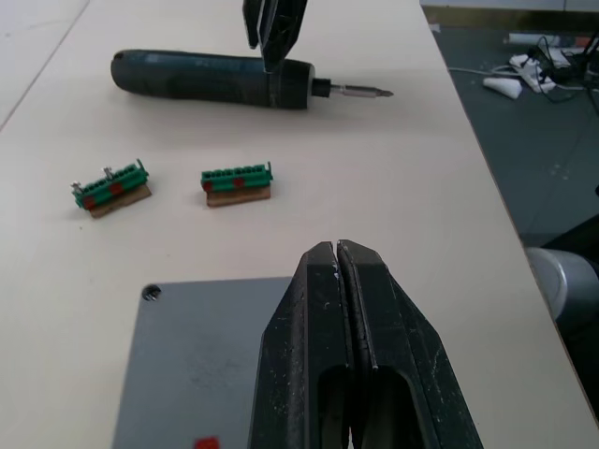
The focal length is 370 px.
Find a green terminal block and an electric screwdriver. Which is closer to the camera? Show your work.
Green terminal block: at (115, 184), depth ~ 24.1 cm
Electric screwdriver: at (182, 75), depth ~ 29.6 cm
Depths: 24.1 < 29.6
Closer: green terminal block
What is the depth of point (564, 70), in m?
1.383
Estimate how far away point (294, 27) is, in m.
0.246
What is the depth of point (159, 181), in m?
0.261
